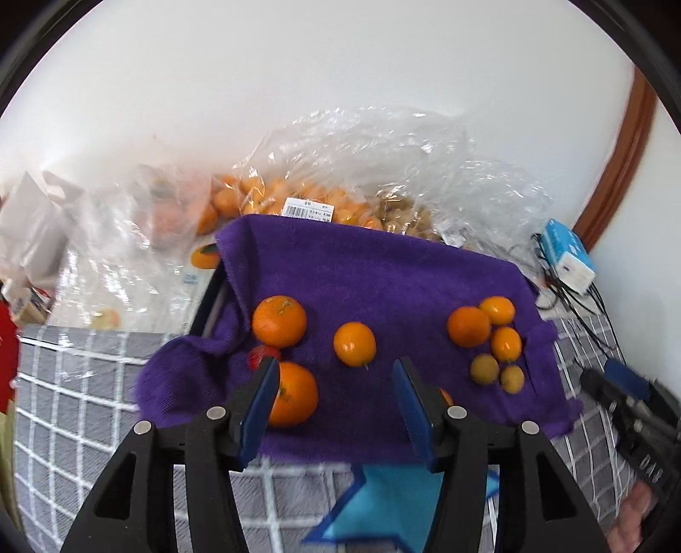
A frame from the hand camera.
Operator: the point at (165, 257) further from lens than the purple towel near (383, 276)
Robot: No
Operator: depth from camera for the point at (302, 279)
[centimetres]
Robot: 24.4 centimetres, roughly.
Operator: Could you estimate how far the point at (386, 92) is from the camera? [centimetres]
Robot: Depth: 26.3 centimetres.
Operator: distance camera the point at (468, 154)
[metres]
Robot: I'd estimate 0.295 metres.
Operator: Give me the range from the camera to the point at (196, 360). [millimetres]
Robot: Its depth is about 150 millimetres.
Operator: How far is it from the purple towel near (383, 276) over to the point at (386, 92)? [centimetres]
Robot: About 24.7 centimetres.
